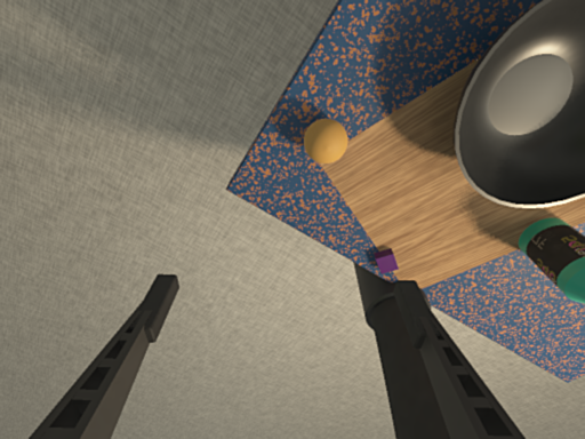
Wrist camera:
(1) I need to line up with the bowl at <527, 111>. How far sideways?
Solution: 22.2 cm to the right
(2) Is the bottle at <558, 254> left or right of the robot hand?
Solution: right
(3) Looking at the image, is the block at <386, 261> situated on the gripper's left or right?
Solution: right
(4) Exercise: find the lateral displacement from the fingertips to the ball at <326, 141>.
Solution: 3.1 cm to the right
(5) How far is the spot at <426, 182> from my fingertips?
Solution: about 26.9 cm
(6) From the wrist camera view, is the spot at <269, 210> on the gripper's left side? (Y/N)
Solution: Y
